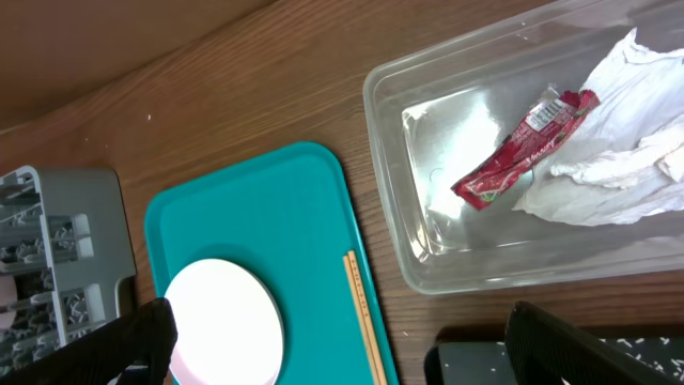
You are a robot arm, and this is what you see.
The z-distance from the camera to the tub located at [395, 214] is 11.0 inches.
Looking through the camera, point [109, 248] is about 18.9 inches away.
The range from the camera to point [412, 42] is 14.7 inches.
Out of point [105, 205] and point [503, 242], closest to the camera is point [503, 242].
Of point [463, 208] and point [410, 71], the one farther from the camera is point [463, 208].
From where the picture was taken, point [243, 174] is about 17.3 inches away.
